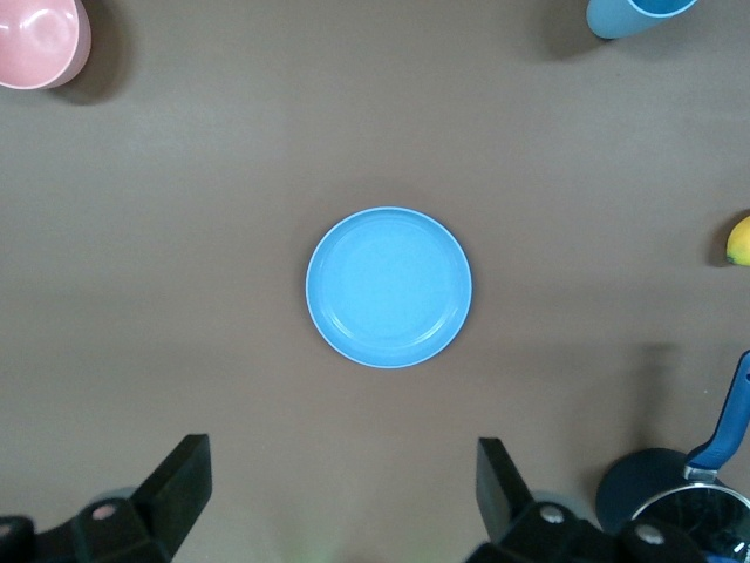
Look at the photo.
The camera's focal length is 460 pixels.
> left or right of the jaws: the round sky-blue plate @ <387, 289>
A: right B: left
A
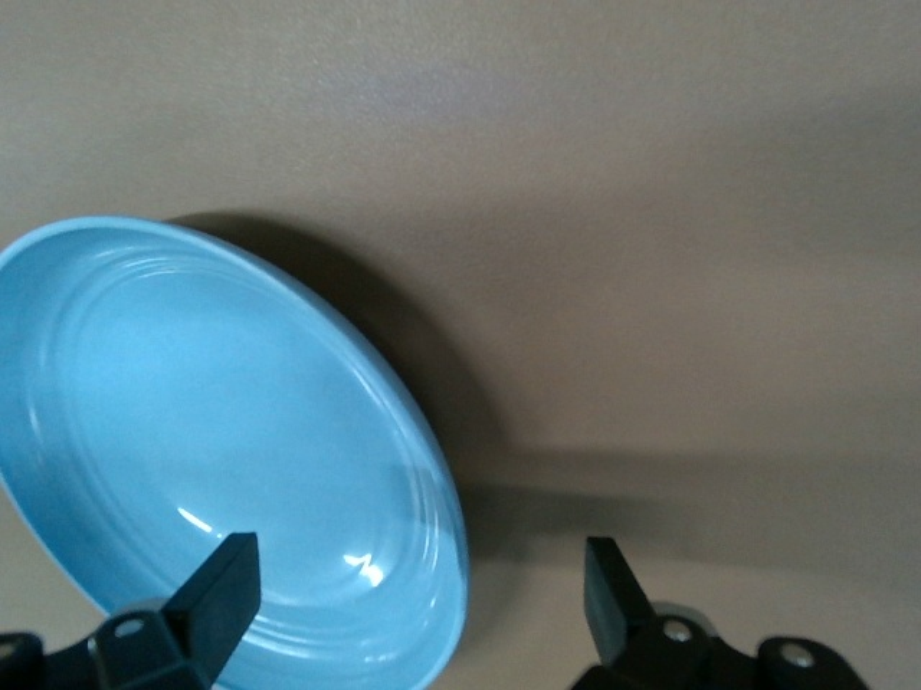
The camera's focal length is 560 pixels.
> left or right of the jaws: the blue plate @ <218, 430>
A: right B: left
B
